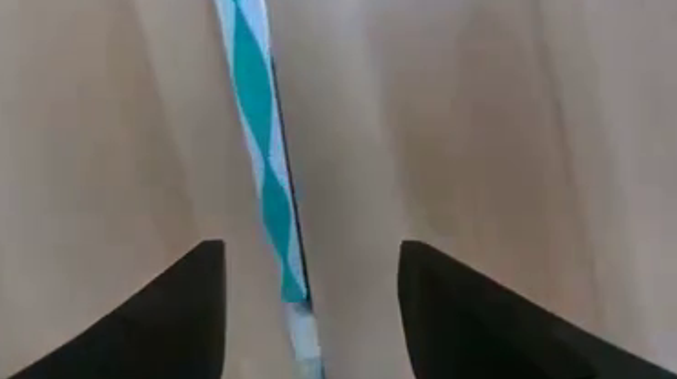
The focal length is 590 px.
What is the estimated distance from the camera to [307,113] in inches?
4.73

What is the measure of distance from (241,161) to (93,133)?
3.1 centimetres

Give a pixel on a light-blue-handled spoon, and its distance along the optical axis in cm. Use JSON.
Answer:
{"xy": [249, 110], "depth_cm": 11.9}

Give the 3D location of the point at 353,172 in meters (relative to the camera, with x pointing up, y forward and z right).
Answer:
(0.004, 0.123, 0.003)

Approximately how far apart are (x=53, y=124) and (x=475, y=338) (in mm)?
90

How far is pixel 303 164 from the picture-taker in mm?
122

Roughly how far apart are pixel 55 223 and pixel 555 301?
0.107m

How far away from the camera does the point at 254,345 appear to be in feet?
0.416

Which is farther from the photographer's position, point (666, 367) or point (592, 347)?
point (666, 367)

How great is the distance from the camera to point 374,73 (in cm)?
12.0

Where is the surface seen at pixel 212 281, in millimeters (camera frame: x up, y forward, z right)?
(-14, 89, -19)

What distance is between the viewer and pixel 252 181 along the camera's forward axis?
0.398ft

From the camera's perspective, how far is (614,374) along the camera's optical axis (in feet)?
0.215

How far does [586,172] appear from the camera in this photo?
128 mm

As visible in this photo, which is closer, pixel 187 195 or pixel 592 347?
pixel 592 347

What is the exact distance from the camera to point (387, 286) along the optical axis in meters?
0.128

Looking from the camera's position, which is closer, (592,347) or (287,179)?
(592,347)
